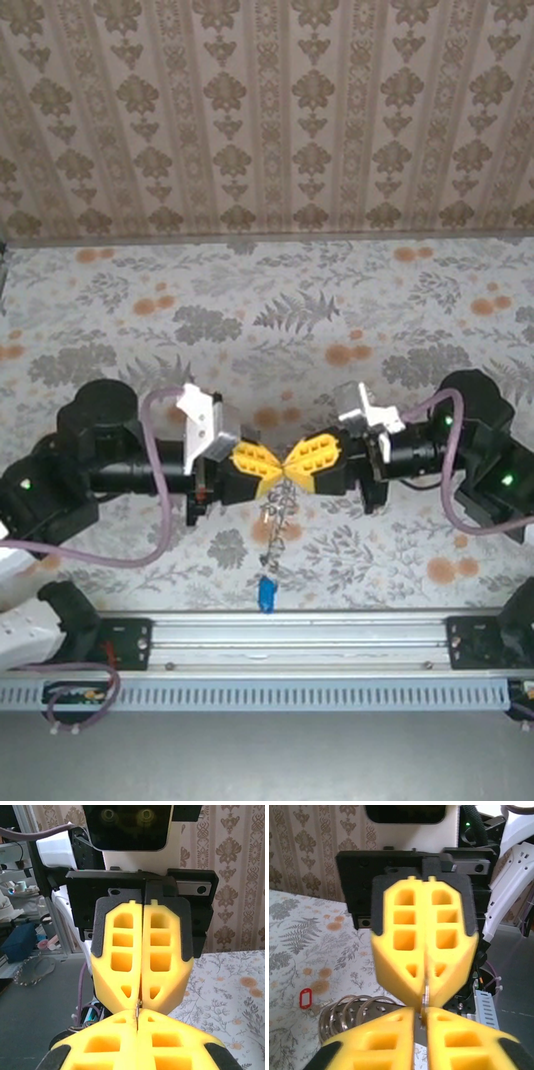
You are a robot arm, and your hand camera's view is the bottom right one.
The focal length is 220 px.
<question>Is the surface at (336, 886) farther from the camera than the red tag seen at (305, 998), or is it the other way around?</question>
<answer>The surface at (336, 886) lies farther out.</answer>
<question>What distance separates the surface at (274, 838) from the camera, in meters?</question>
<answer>Somewhere near 0.713 m.</answer>
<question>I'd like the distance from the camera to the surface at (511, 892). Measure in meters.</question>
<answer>It's 0.394 m away.</answer>
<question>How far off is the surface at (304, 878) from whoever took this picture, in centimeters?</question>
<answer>About 78.8 cm.</answer>
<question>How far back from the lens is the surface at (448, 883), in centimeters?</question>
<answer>Roughly 11.4 cm from the viewpoint.</answer>
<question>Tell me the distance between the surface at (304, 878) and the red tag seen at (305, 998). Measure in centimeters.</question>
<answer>approx 50.5 cm</answer>
